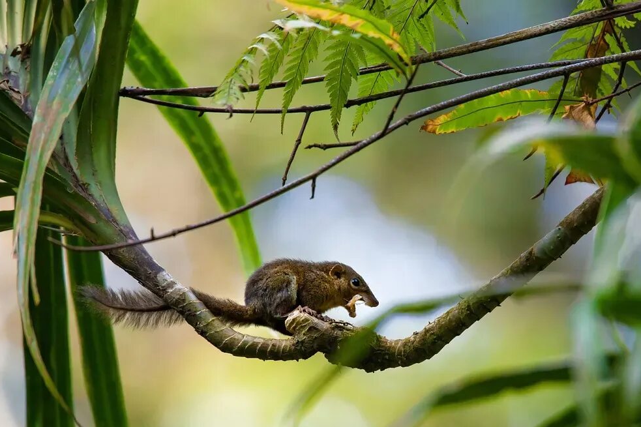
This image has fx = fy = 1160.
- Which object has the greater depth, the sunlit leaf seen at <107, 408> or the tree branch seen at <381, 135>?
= sunlit leaf
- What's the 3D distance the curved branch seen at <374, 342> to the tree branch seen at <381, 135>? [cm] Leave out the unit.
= 19.4
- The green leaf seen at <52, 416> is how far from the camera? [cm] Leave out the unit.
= 104.6
